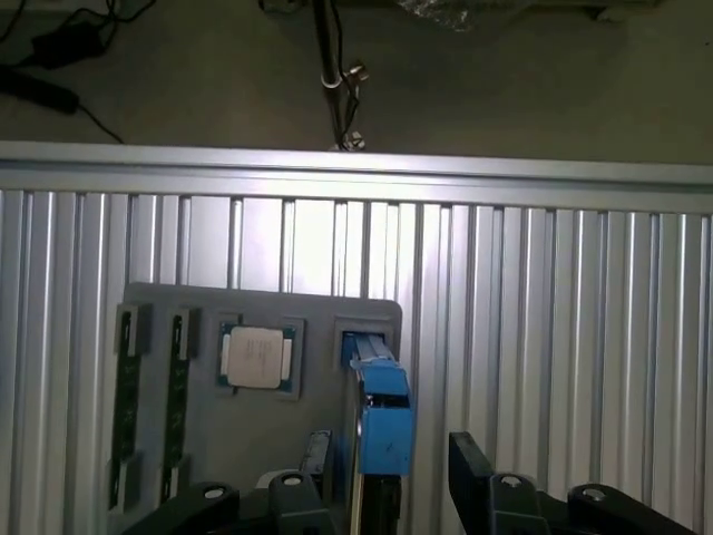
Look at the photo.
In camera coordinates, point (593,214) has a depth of 0.334 meters.
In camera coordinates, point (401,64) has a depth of 1.138 meters.
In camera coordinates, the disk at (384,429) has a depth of 0.169 meters.
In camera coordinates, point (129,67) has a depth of 1.150 meters.
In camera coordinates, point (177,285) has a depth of 0.325 meters.
